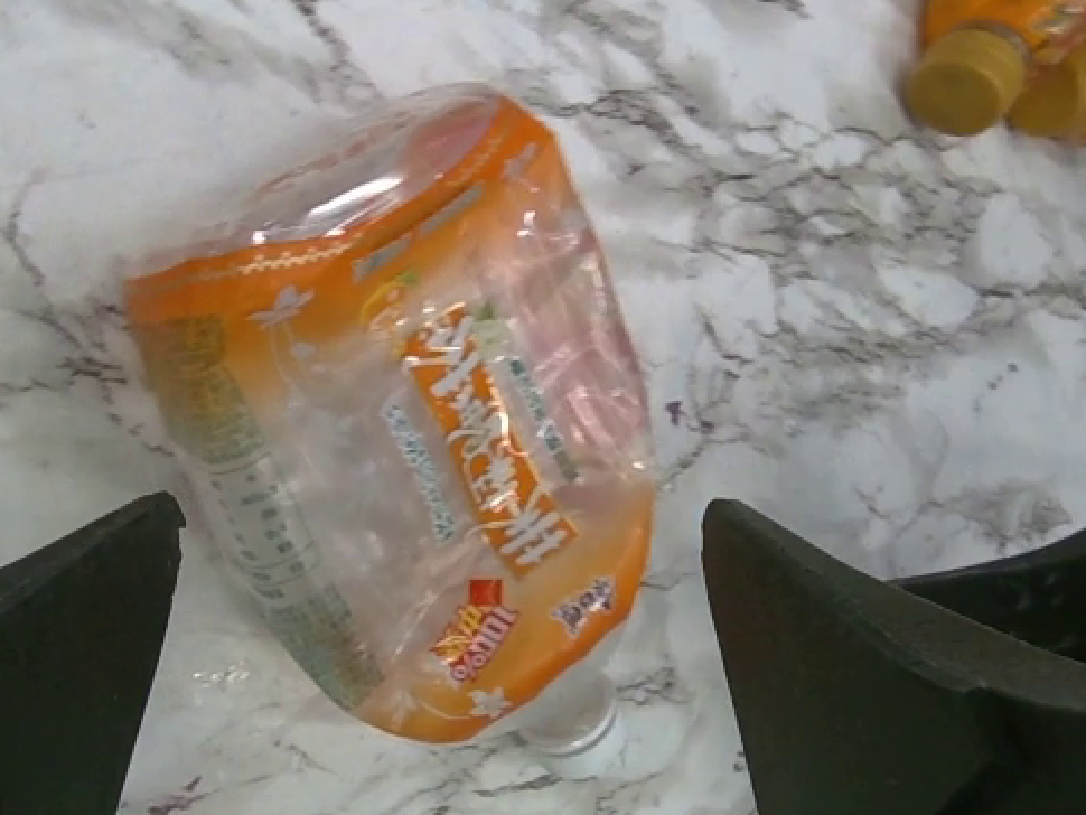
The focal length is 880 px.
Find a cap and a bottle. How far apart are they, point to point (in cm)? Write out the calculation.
Cap: pixel (968, 81), depth ≈ 34.8 cm
Bottle: pixel (988, 32), depth ≈ 34.7 cm
Difference across the image ≈ 2.1 cm
Depth difference = 34.8 − 34.7 = 0.1 cm
Distance = √(difference across the image² + depth difference²) = √(2.1² + 0.1²) = 2.1 cm
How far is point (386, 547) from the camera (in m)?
0.202
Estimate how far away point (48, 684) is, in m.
0.104
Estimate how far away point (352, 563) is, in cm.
19.8
